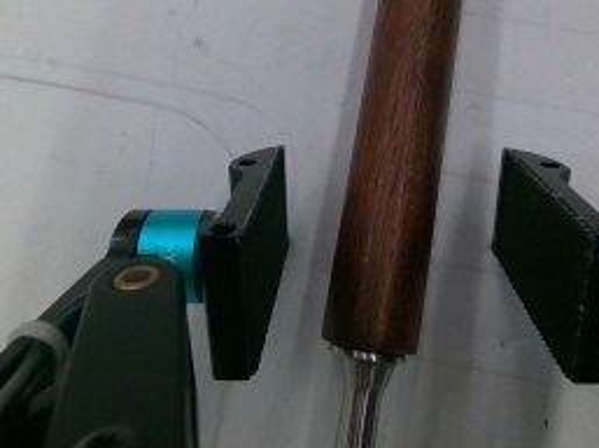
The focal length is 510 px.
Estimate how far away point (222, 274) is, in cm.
6.6
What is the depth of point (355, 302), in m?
0.078
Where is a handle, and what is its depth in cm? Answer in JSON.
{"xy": [402, 122], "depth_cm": 8.5}
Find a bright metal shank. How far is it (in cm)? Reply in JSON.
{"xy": [362, 402], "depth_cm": 8.1}
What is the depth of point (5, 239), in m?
0.111
